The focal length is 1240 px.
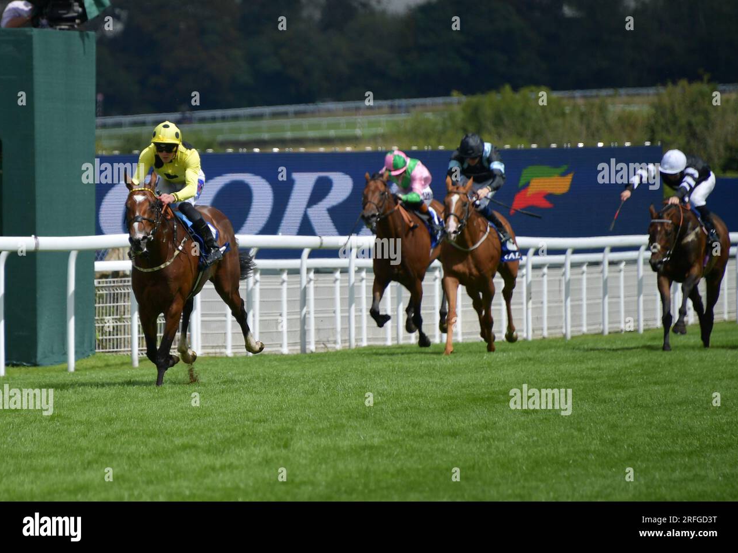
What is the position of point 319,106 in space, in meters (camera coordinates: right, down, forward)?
(-1.34, -4.56, 33.31)

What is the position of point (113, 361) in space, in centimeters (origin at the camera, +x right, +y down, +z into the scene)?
(-231, 77, 1118)

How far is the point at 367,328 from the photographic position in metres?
13.4

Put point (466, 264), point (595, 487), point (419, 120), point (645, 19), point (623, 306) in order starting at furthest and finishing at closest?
1. point (645, 19)
2. point (419, 120)
3. point (623, 306)
4. point (466, 264)
5. point (595, 487)

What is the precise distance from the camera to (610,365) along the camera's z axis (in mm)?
9444

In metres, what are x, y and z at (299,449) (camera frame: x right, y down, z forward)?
(-0.33, 0.82, 5.88)

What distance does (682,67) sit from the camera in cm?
3984

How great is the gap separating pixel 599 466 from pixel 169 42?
127ft

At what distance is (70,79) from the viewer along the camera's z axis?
472 inches

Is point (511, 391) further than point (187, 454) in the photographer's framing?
Yes

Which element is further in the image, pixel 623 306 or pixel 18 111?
pixel 623 306

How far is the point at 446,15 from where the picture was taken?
43.0 metres

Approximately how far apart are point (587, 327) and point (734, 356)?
4749 millimetres

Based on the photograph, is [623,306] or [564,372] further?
[623,306]

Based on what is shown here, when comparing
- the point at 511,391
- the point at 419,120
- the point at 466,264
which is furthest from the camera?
the point at 419,120

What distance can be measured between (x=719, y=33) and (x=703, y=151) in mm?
7742

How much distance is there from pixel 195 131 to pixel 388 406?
88.6 feet

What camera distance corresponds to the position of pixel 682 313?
449 inches

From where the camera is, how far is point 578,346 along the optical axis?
11764 millimetres

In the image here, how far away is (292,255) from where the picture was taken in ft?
73.3

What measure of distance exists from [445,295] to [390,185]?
126 cm

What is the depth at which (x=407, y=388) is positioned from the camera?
7.98 meters

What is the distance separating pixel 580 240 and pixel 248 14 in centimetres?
3302
